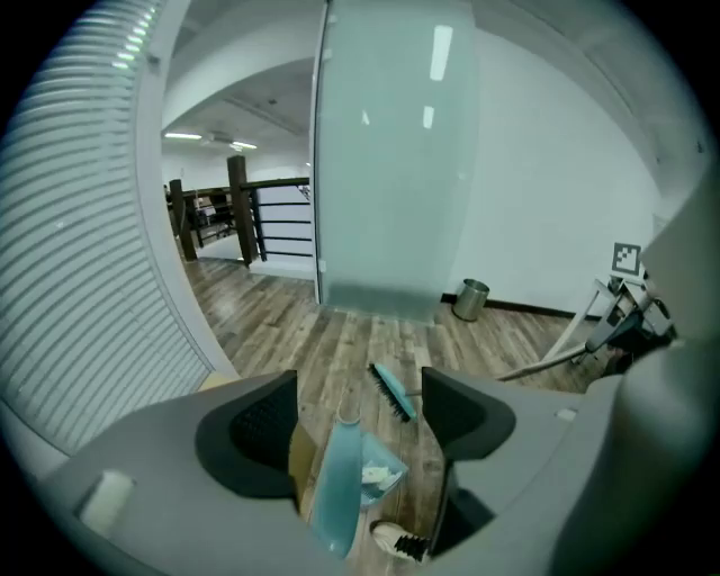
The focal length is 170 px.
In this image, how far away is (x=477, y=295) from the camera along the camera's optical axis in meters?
1.17

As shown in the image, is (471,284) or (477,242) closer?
(477,242)

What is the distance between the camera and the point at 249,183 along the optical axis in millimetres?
1370

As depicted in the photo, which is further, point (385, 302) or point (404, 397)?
point (385, 302)

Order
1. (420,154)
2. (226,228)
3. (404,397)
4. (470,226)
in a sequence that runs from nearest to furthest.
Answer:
(404,397)
(420,154)
(470,226)
(226,228)

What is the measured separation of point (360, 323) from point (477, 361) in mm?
842

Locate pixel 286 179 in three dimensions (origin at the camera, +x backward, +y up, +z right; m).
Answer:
(-1.338, 1.018, -0.681)

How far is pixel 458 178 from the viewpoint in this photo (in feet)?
2.44

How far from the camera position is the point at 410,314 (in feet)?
4.01

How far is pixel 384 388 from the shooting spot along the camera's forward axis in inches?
23.73

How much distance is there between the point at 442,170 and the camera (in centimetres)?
74.5

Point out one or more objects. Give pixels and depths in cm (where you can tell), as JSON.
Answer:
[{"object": "dark railing", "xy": [271, 221], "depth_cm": 160.8}, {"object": "dustpan handle", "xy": [334, 494]}]

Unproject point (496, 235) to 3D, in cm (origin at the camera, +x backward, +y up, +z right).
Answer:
(-111.1, 42.9, 110.5)

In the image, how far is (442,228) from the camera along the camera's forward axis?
0.89m

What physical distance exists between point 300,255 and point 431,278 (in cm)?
134.9

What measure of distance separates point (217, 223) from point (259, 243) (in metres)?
2.68

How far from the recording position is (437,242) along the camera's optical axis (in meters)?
0.94

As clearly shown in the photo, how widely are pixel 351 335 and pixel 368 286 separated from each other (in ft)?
1.18
